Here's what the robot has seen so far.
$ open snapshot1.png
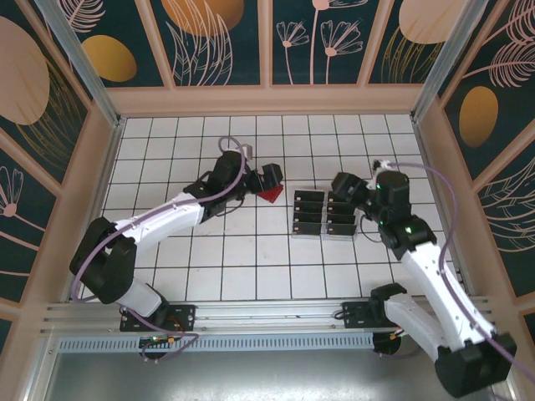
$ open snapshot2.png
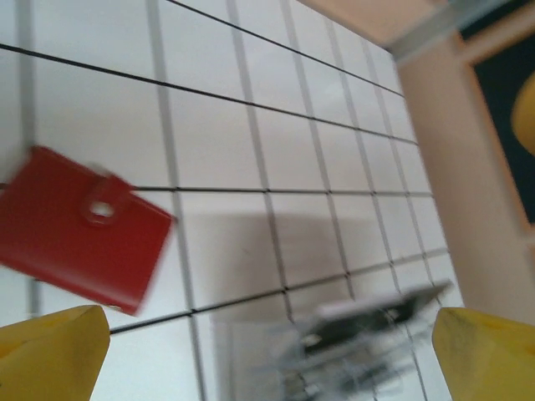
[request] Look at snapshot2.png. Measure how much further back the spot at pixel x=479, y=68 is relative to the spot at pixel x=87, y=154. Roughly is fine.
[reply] ~36 cm.
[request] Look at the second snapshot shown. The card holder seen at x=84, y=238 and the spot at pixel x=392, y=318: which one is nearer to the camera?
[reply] The card holder seen at x=84, y=238.
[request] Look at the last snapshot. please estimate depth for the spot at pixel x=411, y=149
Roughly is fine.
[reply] ~59 cm.
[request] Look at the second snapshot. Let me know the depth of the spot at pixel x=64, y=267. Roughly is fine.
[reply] ~20 cm.
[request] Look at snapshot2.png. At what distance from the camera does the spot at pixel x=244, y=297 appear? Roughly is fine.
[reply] ~29 cm.
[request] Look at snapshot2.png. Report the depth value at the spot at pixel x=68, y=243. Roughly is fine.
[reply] ~20 cm.
